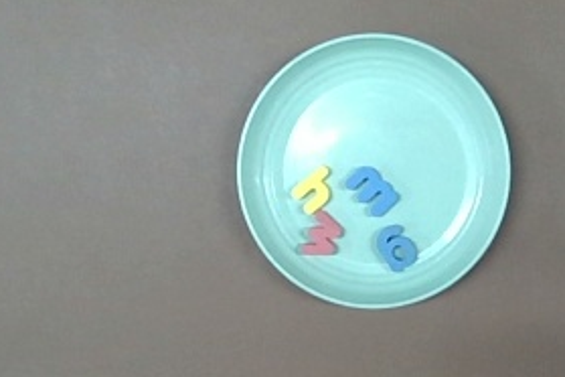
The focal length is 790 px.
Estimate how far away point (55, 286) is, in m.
0.618
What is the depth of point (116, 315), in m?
0.619
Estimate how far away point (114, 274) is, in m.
0.615
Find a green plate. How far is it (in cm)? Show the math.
Location: (377, 110)
Endpoints: (237, 171), (509, 171)
Span in pixels = 509 − 237 = 272 px
Real span ≈ 19.8 cm
Distance from the camera = focal length × real span / span in pixels = 790 × 19.8 / 272 = 57.5 cm
